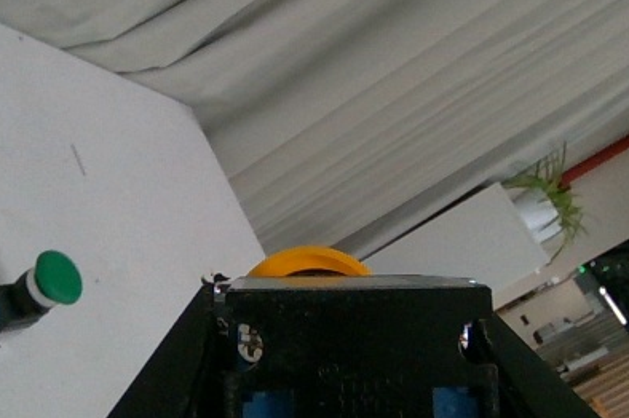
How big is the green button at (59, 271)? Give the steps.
Real size: about 3.3 cm
Endpoints: (59, 252), (59, 302)
Apparent size = 302 - 252 = 50 px
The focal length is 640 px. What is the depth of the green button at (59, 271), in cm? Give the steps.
Depth = focal length * real size / apparent size = 640 * 3.3 / 50 = 42.2 cm
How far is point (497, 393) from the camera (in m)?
0.077
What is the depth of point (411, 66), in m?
1.146
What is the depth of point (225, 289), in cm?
8.2
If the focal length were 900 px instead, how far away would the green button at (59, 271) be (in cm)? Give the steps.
Depth = focal length * real size / apparent size = 900 * 3.3 / 50 = 59.4 cm
